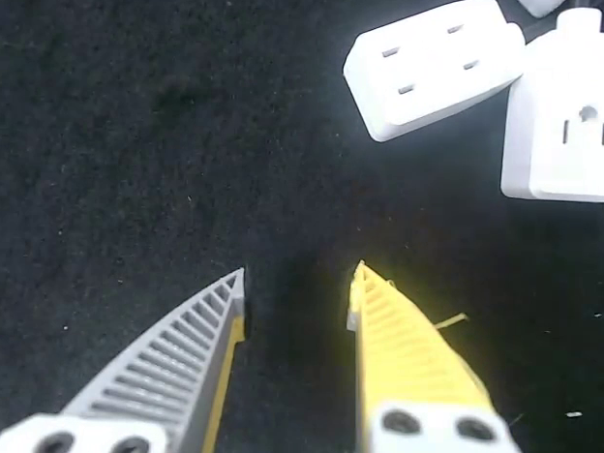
The spot at pixel x=569, y=137 and the outlet block at pixel x=435, y=65 sit about 4 centimeters from each other.
The spot at pixel x=59, y=347 and the spot at pixel x=398, y=196 are 12 centimeters apart.
The outlet block at pixel x=435, y=65 appears at a camera distance of 13 centimeters.
The spot at pixel x=398, y=196 lies at roughly 15 centimeters from the camera.
The camera's distance to the spot at pixel x=118, y=326 comes out to 14 centimeters.
